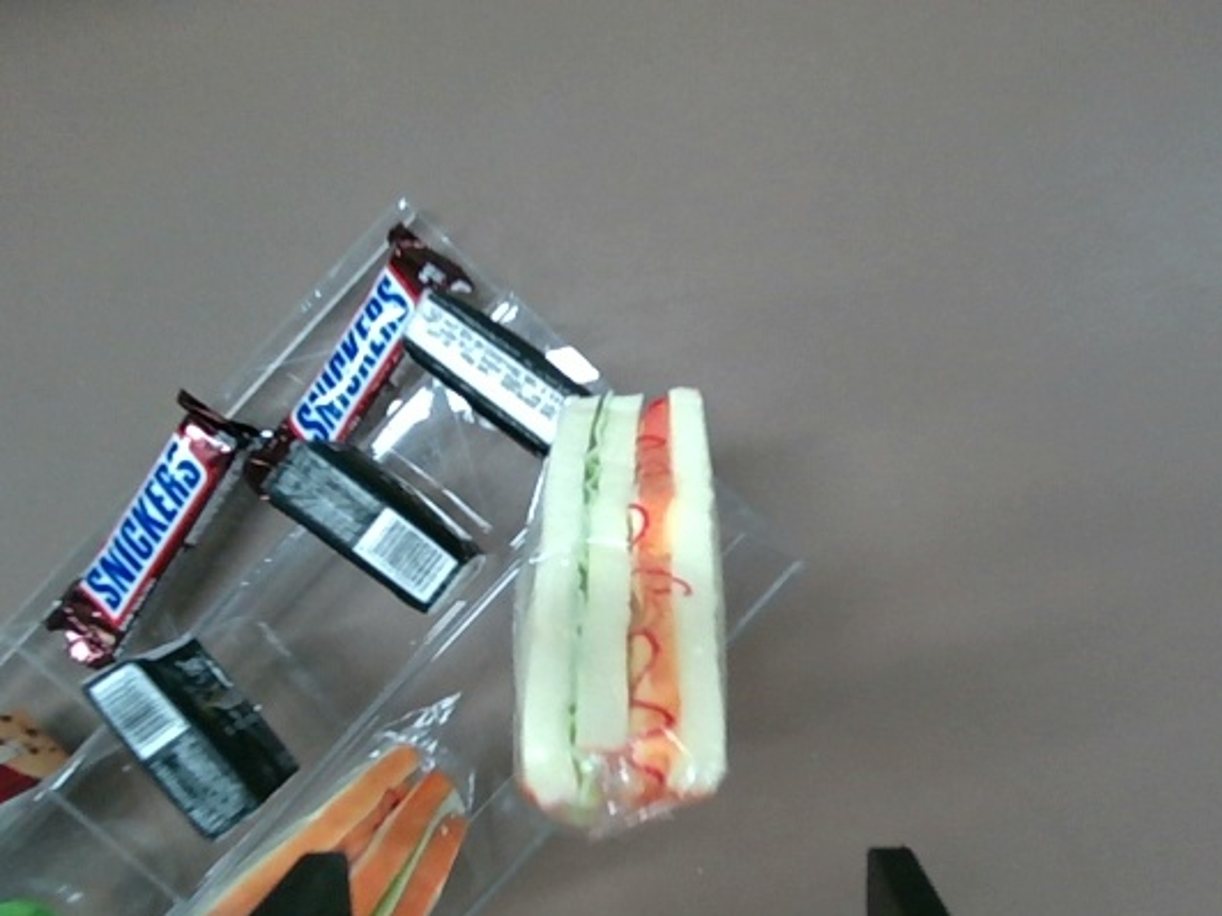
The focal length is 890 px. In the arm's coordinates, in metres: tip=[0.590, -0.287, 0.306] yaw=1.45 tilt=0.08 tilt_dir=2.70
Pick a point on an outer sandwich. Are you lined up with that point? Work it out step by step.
Outer sandwich: at (624, 601)
Where the gripper would land: (629, 755)
Offset right in the image ≈ -0.002 m
Offset up in the image ≈ 0.034 m
Image right, in the arm's axes = (cos(yaw), sin(yaw)) = (cos(1.45), sin(1.45)) = (0.121, 0.993)
Image up, in the arm's axes = (-sin(yaw), cos(yaw)) = (-0.993, 0.121)
Move = offset right × image right + offset up × image up = -0.002 × (0.121, 0.993) + 0.034 × (-0.993, 0.121) = (-0.034, 0.002) m
New position = tip + move = (0.590, -0.287) + (-0.034, 0.002) = (0.556, -0.285) m
Distance to move = √((-0.034)² + 0.002²) = 0.034 m
Lined up (within 0.02 m)? 0.034 ≥ 0.02, so no
